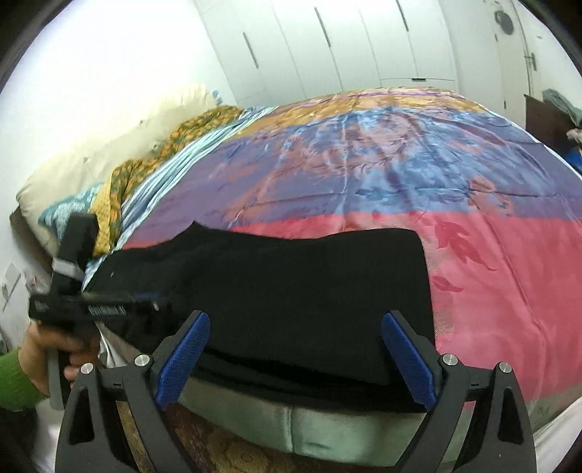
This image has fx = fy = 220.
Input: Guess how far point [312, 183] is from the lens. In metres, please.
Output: around 0.421 meters
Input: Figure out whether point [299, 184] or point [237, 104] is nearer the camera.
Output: point [299, 184]
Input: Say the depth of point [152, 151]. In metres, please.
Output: around 1.078 meters
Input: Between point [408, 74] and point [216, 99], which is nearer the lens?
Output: point [408, 74]
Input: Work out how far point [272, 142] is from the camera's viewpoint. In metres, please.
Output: around 0.726 meters
